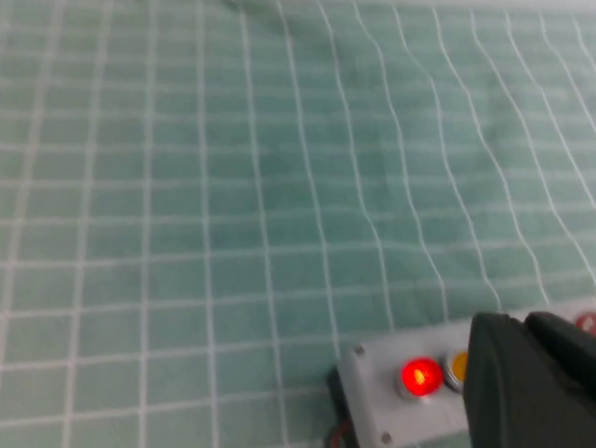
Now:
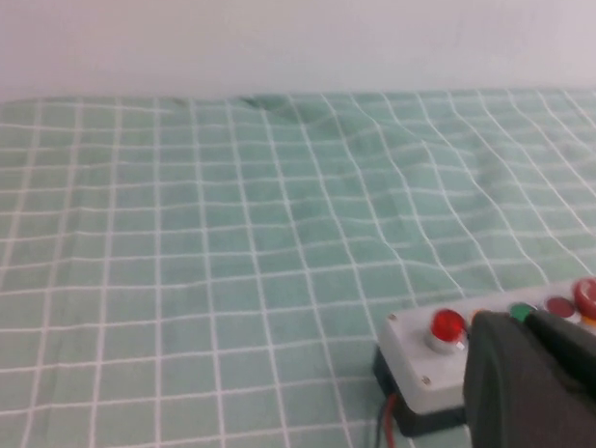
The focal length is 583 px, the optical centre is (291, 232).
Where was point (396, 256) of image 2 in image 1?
[375, 235]
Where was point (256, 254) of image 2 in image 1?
[208, 221]
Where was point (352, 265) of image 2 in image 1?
[322, 245]
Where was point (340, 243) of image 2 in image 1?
[312, 214]
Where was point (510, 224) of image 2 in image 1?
[510, 194]
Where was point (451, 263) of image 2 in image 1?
[436, 242]
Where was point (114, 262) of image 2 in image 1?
[27, 226]
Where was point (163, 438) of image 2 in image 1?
out of view
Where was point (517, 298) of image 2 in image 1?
hidden
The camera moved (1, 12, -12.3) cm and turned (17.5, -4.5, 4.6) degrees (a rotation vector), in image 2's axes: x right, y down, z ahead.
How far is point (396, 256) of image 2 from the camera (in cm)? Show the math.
Match in image 1: (375, 235)
Lens distortion: small
Without the rotation = (375, 235) rotated by (-17.5, 4.5, -4.6) degrees = (435, 411)
Parallax in y = 411 - 256 = 155 px
Pixels from centre = 411 - 232 = 179 px
Depth = (focal length × move down - pixels from centre × move ahead) / parallax = (583 × 12 - 179 × (-12.3)) / 155 = (6996 - (-2201.7)) / 155 = 9197.7 / 155 = 59.3 cm
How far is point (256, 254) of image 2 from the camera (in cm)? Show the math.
Match in image 1: (208, 221)
Lens distortion: small
Without the rotation = (208, 221) rotated by (-17.5, 4.5, -4.6) degrees = (259, 408)
Parallax in y = 408 - 254 = 154 px
Pixels from centre = 408 - 232 = 176 px
Depth = (focal length × move down - pixels from centre × move ahead) / parallax = (583 × 12 - 176 × (-12.3)) / 154 = (6996 - (-2164.8)) / 154 = 9160.8 / 154 = 59.5 cm
